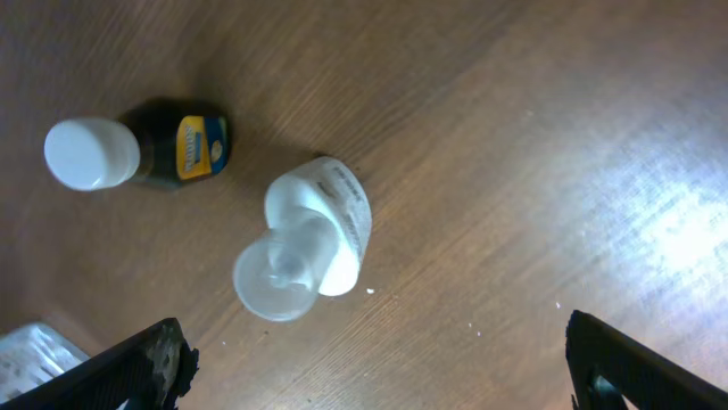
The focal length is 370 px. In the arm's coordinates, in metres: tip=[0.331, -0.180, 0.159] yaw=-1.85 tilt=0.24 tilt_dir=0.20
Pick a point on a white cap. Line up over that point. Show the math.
White cap: pixel (92, 146)
Where the gripper would land: (388, 202)
Offset right in the picture ~ -0.117 m
Offset up in the picture ~ 0.043 m
Picture right, in the arm's axes = (cos(yaw), sin(yaw)) = (cos(-1.85), sin(-1.85)) = (-0.276, -0.961)
Picture up, in the arm's axes = (-sin(yaw), cos(yaw)) = (0.961, -0.276)
Move = offset right * picture right + offset up * picture up = -0.117 * (-0.276, -0.961) + 0.043 * (0.961, -0.276) = (0.074, 0.101) m
New position = tip + move = (0.331, -0.180) + (0.074, 0.101) = (0.405, -0.079) m
Distance to move = sqrt(0.074**2 + 0.101**2) = 0.125 m
Already lined up (within 0.02 m)? 0.125 >= 0.02, so no
